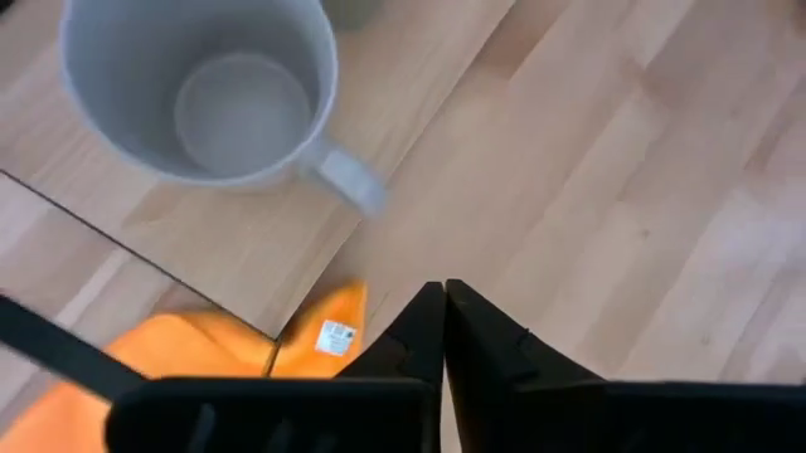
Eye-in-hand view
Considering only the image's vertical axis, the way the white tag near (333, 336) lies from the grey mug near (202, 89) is down.
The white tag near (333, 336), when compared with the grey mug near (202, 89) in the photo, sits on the right.
